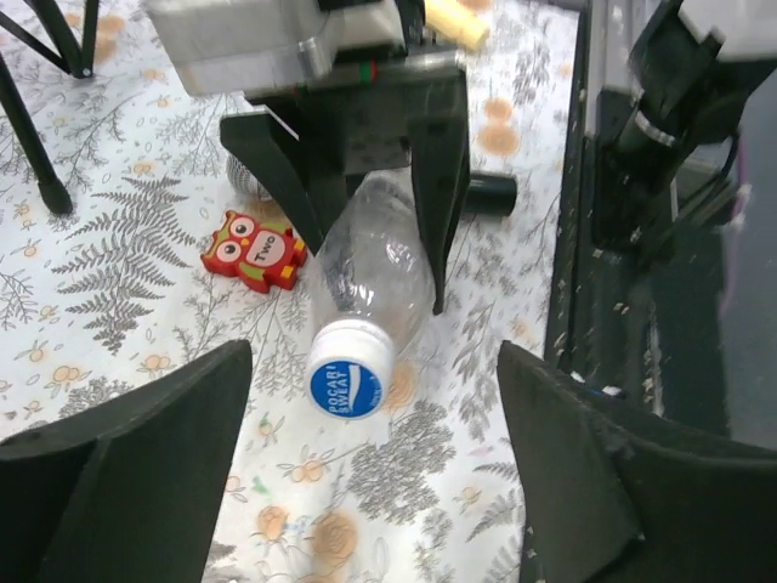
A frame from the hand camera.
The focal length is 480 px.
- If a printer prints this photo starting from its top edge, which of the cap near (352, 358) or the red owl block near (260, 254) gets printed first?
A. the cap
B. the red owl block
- B
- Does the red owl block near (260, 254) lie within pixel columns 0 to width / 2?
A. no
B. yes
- B
